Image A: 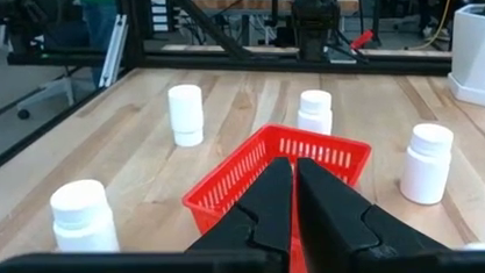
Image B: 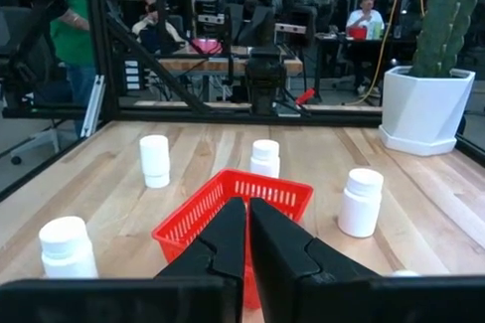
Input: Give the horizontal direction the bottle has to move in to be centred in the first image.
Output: right
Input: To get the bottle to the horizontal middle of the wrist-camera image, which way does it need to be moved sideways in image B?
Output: right
